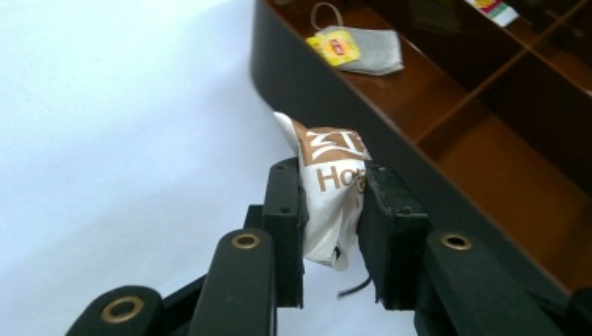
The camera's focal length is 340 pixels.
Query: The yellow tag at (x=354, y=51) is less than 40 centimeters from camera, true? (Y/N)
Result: Y
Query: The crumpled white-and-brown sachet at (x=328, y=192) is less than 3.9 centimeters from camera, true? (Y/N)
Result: N
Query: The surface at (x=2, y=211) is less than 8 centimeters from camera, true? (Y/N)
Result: N
